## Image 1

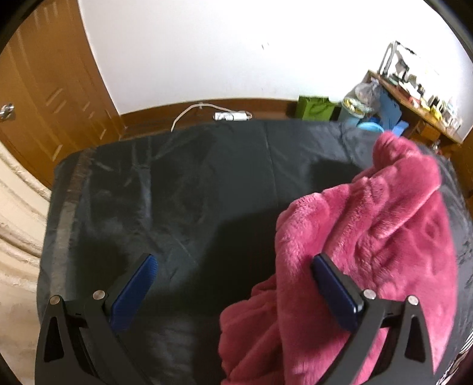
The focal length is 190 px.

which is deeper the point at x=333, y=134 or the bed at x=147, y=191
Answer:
The point at x=333, y=134
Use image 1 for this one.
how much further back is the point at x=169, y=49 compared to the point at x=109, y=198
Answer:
53 cm
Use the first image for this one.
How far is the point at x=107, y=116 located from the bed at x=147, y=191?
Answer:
116 cm
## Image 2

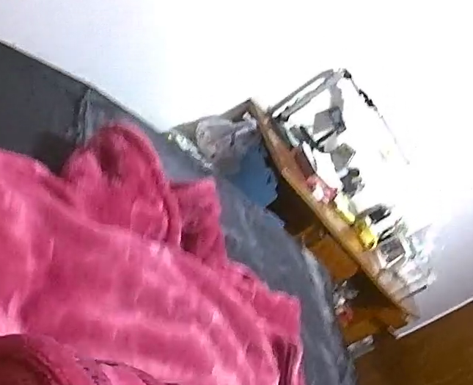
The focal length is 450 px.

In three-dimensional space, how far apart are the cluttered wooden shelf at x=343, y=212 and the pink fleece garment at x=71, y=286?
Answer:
185 cm
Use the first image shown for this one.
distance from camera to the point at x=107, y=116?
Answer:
96 cm
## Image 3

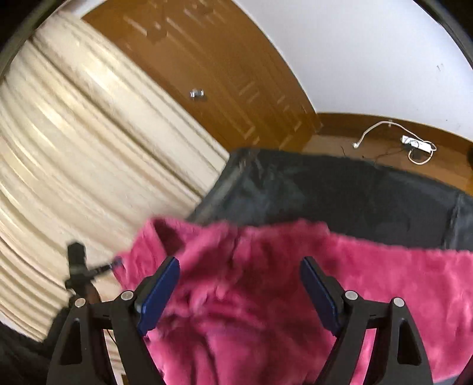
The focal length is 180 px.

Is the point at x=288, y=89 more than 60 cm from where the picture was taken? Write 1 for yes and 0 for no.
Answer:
1
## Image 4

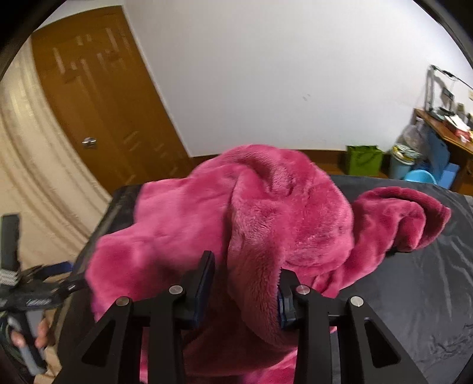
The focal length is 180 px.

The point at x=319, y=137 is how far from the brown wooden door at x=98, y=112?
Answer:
153 cm
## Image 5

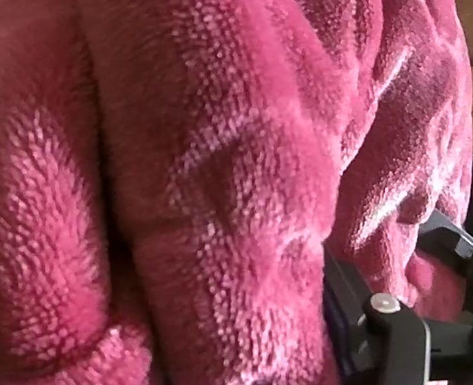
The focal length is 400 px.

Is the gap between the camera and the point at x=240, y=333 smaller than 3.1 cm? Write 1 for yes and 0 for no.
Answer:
0
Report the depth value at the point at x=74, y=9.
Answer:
7 cm
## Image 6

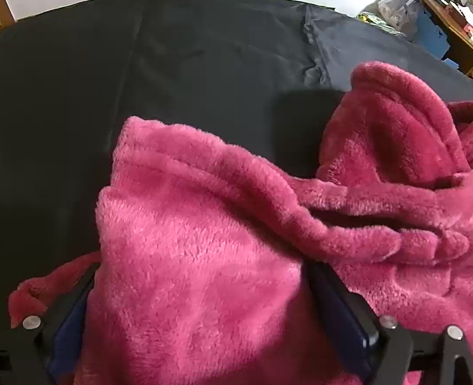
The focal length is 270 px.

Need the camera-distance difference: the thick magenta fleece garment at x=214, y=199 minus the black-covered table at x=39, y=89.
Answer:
-5 cm
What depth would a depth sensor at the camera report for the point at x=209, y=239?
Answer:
10 cm
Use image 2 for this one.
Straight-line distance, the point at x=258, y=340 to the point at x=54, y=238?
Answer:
24 cm
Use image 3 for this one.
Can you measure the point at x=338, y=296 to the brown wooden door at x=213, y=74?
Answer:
117 cm
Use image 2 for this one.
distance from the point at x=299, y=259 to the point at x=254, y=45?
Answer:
111 cm
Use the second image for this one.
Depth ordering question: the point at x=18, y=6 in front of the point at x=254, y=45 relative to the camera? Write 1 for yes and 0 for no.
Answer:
1
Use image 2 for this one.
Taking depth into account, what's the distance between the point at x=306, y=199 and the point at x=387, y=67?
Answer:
75 cm
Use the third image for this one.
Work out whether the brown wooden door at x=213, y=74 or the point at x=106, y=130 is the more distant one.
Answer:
The brown wooden door at x=213, y=74
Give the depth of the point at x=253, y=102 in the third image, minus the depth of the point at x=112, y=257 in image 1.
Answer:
89 cm
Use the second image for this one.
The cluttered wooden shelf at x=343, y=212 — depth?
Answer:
203 cm
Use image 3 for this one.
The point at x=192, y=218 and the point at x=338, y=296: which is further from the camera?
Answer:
The point at x=192, y=218
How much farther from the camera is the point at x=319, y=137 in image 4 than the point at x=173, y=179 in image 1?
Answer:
92 cm
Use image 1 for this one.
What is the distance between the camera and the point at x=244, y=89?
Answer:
114 cm
